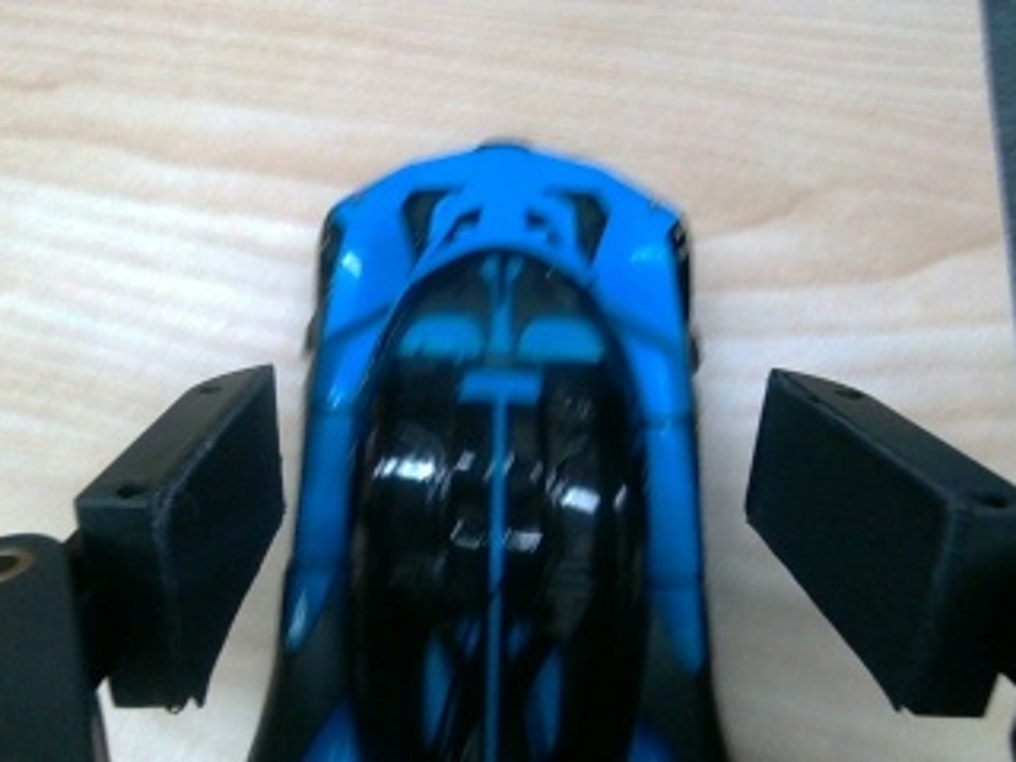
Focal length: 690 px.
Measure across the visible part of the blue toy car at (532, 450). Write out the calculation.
True size ~ 4.7 cm
Opposite edges: (306, 450), (693, 450)
Apparent size = 693 - 306 = 387 px
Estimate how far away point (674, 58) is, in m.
0.169
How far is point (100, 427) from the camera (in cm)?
14.0
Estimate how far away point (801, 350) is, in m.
0.139
